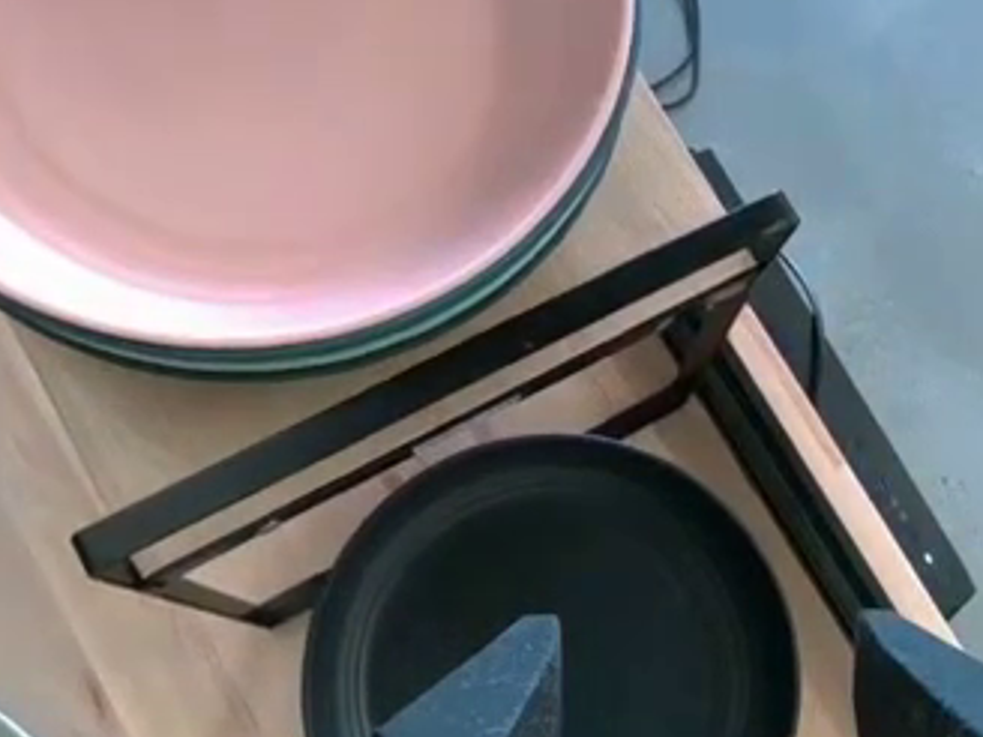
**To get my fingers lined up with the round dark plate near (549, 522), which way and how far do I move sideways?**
left 4.2 centimeters

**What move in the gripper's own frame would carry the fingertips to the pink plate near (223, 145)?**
left 12.2 centimeters, up 5.1 centimeters and forward 18.8 centimeters

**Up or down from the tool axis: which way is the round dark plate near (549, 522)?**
down

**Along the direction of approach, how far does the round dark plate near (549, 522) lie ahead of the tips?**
28.6 centimeters

